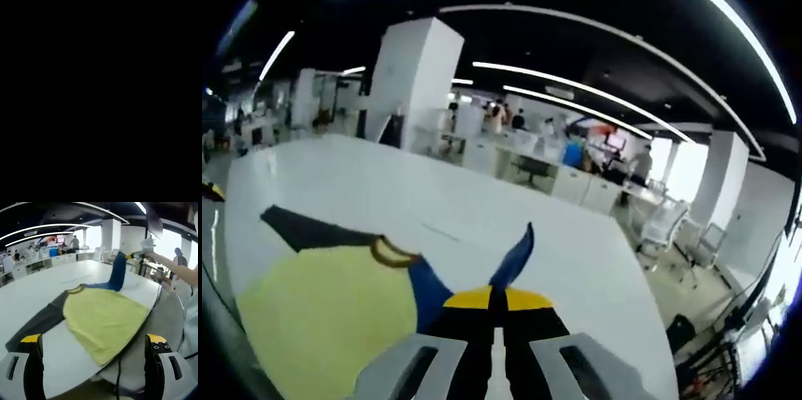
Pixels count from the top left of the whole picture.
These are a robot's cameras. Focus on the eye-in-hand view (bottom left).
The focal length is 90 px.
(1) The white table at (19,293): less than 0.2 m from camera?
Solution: no
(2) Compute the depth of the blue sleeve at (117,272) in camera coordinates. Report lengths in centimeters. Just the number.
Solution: 51.0
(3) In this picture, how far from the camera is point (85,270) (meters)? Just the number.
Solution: 0.883
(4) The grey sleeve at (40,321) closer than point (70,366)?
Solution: no
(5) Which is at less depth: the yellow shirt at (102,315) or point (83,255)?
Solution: yellow shirt at (102,315)
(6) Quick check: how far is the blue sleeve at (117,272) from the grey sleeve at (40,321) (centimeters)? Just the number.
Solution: 49.8
